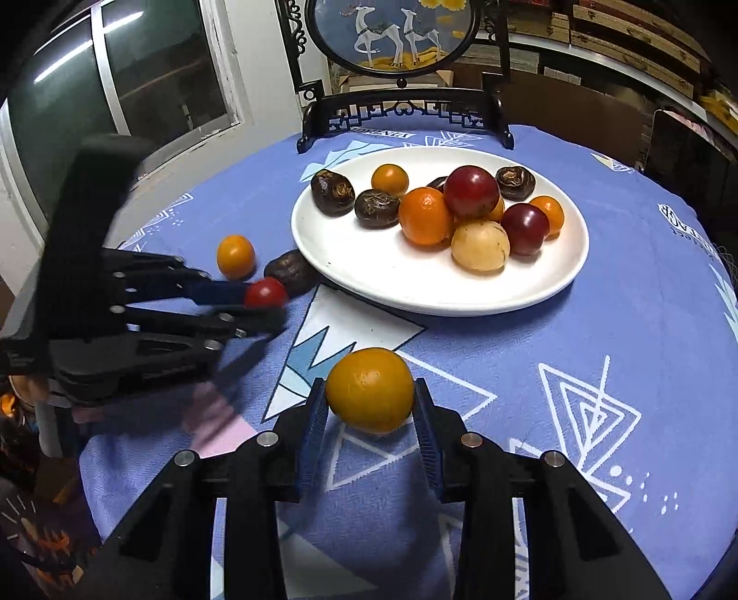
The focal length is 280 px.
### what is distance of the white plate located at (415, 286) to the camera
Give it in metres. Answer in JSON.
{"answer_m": 0.192}

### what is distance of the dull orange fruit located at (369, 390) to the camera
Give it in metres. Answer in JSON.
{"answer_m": 0.102}

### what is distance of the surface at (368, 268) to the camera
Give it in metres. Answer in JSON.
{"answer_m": 0.209}

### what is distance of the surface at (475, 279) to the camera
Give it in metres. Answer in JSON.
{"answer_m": 0.190}

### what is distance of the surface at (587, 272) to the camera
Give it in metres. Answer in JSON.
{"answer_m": 0.188}

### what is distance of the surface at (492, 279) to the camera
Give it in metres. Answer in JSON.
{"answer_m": 0.187}

